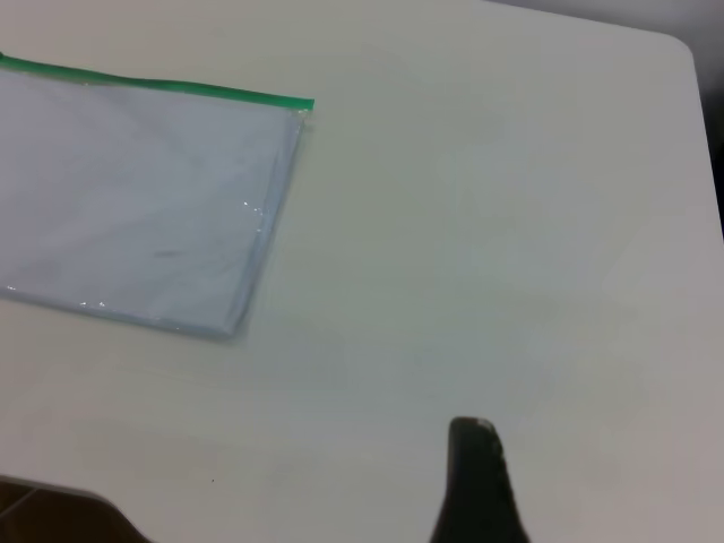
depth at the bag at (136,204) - 556 millimetres
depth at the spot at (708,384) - 515 millimetres
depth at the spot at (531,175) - 607 millimetres
